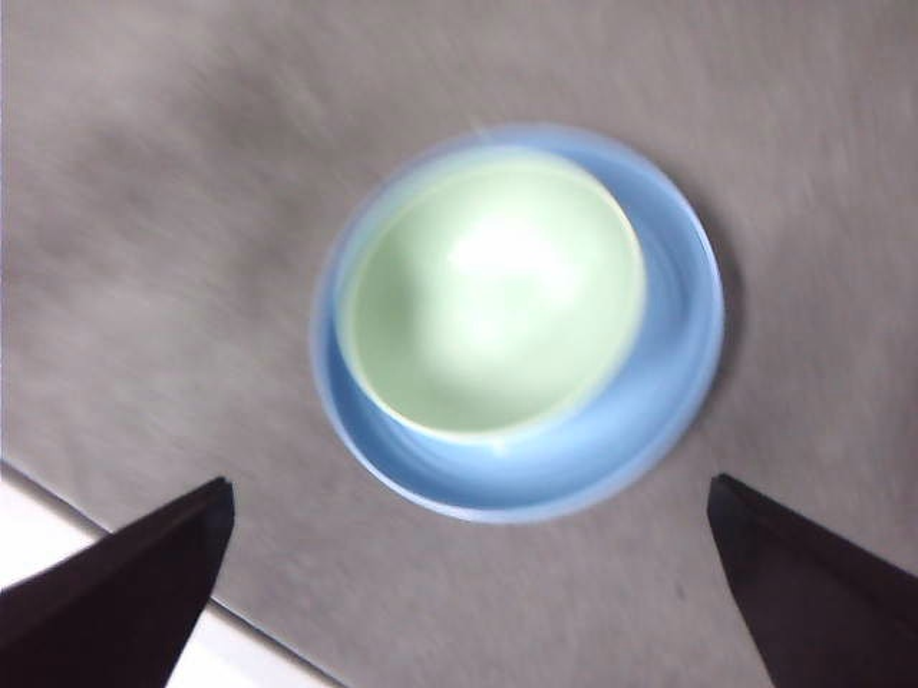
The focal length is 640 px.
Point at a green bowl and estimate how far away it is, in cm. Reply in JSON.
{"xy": [492, 290], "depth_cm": 34.3}
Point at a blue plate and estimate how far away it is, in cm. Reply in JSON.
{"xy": [547, 473], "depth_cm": 30.9}
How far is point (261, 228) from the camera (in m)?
0.405
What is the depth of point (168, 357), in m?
0.397
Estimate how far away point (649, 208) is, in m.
0.319
